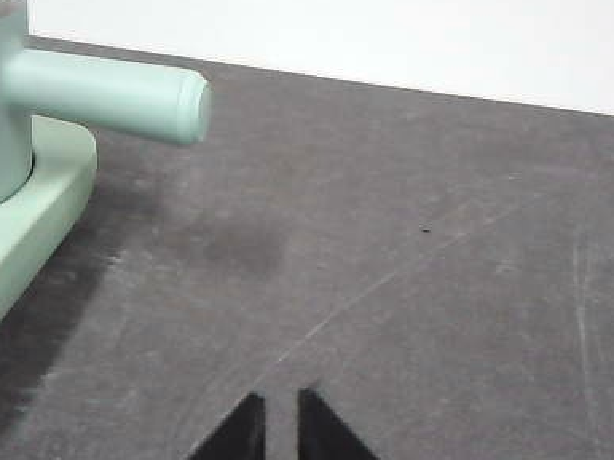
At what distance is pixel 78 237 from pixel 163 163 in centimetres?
11.5

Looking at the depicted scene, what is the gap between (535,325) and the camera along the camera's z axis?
39.2 centimetres

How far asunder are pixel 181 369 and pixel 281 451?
0.06 meters

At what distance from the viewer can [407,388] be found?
1.090ft

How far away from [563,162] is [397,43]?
207 millimetres

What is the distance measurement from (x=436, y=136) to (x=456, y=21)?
0.477 feet

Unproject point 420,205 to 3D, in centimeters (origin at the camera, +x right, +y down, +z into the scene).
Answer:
(7.9, -1.7, 50.3)

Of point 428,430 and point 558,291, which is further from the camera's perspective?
point 558,291

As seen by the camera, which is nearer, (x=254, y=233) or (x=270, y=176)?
(x=254, y=233)

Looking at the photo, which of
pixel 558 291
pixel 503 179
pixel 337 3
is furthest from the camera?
pixel 337 3

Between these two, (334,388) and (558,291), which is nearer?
(334,388)

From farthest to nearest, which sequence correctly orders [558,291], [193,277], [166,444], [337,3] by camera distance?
[337,3], [558,291], [193,277], [166,444]

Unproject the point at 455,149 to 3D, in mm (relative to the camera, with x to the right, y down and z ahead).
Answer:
(123, -67, 604)

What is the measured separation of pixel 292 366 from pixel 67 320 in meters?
0.11

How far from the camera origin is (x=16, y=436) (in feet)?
0.91

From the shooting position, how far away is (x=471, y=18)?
699mm

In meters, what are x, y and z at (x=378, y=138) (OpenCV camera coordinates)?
(0.060, -0.077, 0.604)

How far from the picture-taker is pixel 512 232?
48.3cm

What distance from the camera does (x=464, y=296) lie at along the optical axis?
0.41 meters

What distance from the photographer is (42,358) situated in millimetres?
317

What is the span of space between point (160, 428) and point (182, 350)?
51mm

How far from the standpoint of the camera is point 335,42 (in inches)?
28.33

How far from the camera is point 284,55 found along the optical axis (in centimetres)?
73.0
